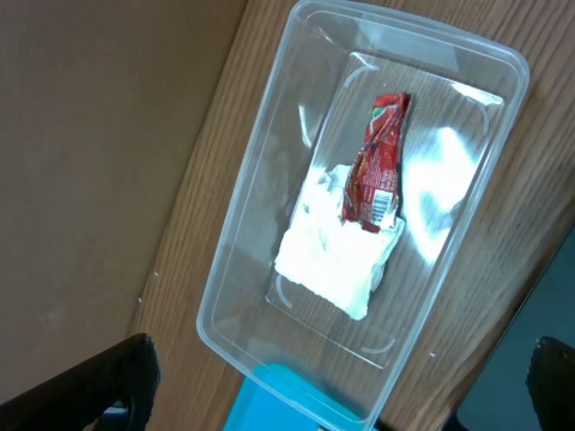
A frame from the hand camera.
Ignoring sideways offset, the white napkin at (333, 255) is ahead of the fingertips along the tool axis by 27.7 centimetres.
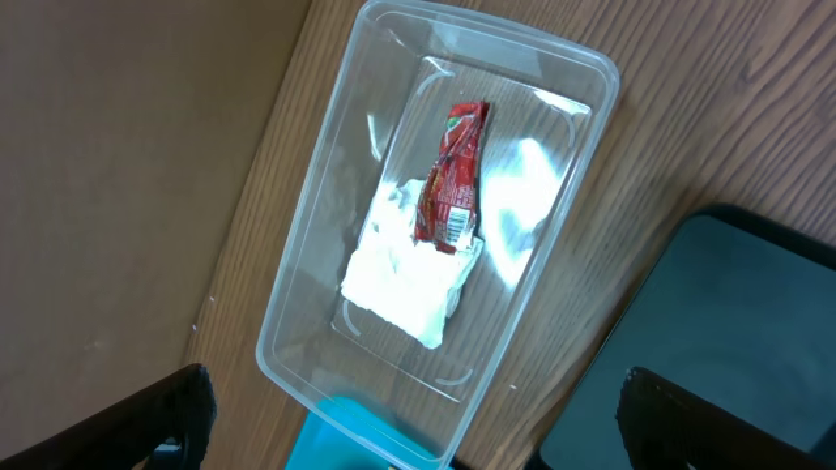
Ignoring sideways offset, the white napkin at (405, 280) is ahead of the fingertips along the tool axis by 27.6 centimetres.
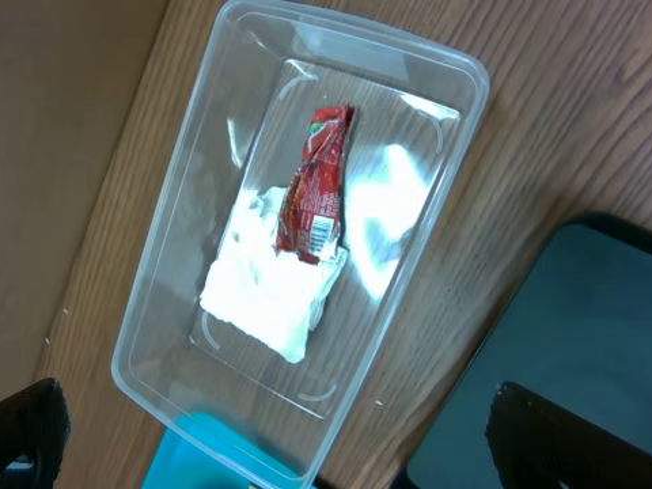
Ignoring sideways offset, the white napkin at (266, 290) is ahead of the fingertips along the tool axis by 27.7 centimetres.
